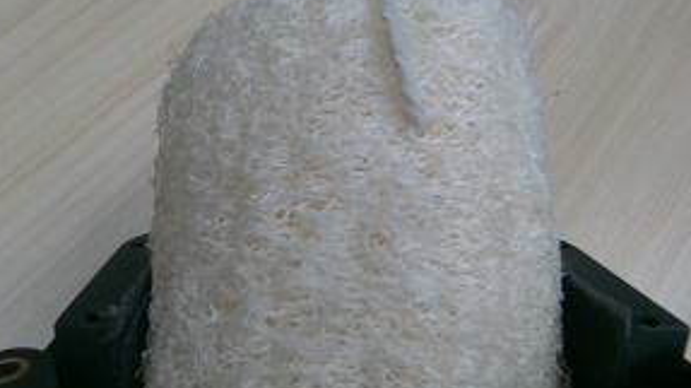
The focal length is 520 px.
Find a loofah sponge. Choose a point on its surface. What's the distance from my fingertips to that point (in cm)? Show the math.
Where the fingertips would meet: pixel (343, 261), depth ~ 11.2 cm
Loofah sponge: pixel (352, 268), depth ~ 6.4 cm
Forward = object depth - fingertip depth = 6.4 - 11.2 = -4.8 cm
Right of the fingertips ~ -0.4 cm
Down from the fingertips ~ -0.2 cm
Total distance = sqrt(forward**2 + right**2 + down**2) = sqrt((-4.8)**2 + (-0.4)**2 + (-0.2)**2) = 4.8 cm
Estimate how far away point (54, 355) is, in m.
0.069
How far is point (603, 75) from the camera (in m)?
0.190
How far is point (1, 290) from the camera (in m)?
0.148
